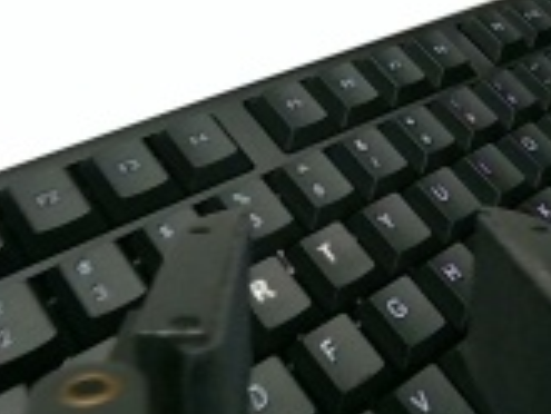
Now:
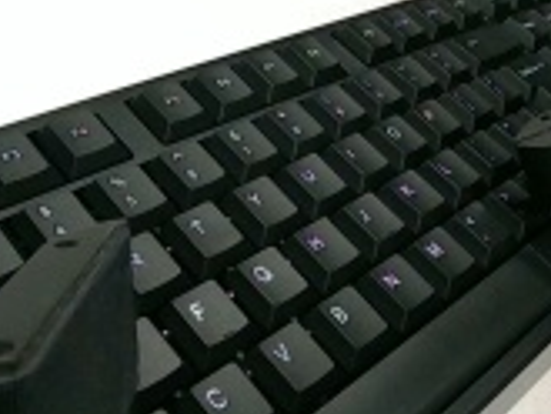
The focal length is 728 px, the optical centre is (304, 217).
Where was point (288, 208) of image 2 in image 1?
[421, 231]
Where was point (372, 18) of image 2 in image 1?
[499, 8]
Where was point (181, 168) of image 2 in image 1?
[307, 182]
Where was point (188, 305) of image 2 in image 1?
[319, 343]
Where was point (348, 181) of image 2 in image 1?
[483, 200]
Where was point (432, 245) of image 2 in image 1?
out of view
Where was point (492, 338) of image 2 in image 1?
out of view
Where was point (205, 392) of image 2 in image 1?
out of view
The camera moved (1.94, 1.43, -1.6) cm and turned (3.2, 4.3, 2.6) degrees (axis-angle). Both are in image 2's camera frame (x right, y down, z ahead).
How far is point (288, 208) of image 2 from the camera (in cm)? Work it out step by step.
Match in image 1: (421, 231)
Lens distortion: small
Without the rotation = (421, 231) rotated by (-3.2, -4.3, -2.6) degrees = (367, 267)
Parallax in x = 367 - 288 = 79 px
Pixels from centre = 367 - 304 = 63 px
Depth = (focal length × move right - pixels from centre × move ahead) / parallax = (728 × 1.94 - 63 × (-1.6)) / 79 = (1412.32 - (-100.8)) / 79 = 1513.12 / 79 = 19.2 cm
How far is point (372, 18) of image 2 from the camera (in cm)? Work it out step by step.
Match in image 1: (499, 8)
Lens distortion: small
Without the rotation = (499, 8) rotated by (-3.2, -4.3, -2.6) degrees = (431, 47)
Parallax in x = 431 - 372 = 59 px
Pixels from centre = 431 - 304 = 127 px
Depth = (focal length × move right - pixels from centre × move ahead) / parallax = (728 × 1.94 - 127 × (-1.6)) / 59 = (1412.32 - (-203.2)) / 59 = 1615.52 / 59 = 27.4 cm
